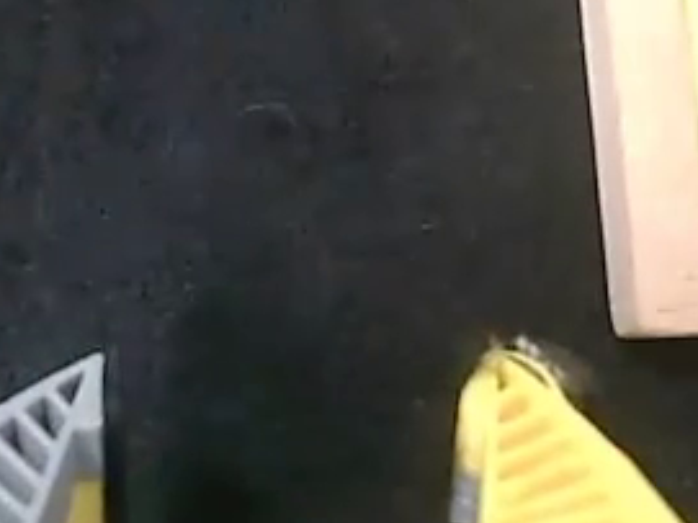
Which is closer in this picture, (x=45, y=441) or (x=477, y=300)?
(x=45, y=441)

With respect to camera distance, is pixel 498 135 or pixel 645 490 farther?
pixel 498 135

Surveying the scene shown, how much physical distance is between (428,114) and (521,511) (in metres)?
0.055

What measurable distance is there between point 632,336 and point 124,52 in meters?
0.068

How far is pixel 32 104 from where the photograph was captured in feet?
0.453

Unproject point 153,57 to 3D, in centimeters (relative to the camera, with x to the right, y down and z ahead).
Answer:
(-2.4, -2.5, 14.0)

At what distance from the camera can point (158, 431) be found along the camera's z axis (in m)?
0.137

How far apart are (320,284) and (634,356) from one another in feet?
0.121

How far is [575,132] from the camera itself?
0.473 ft

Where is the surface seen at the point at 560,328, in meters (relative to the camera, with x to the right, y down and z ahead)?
(0.024, 0.008, 0.143)

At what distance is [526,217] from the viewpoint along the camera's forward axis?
0.143m

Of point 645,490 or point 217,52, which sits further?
point 217,52

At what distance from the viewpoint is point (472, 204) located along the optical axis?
0.469ft

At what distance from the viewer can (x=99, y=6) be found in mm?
140

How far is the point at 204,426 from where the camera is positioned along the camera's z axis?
0.453 feet

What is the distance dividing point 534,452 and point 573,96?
5.0cm

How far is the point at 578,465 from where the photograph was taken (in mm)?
112

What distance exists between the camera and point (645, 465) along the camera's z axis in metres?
0.143

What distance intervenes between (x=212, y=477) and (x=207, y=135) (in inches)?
1.59

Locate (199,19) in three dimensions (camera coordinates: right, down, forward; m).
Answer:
(-0.018, -0.030, 0.141)

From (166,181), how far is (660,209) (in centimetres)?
5.7
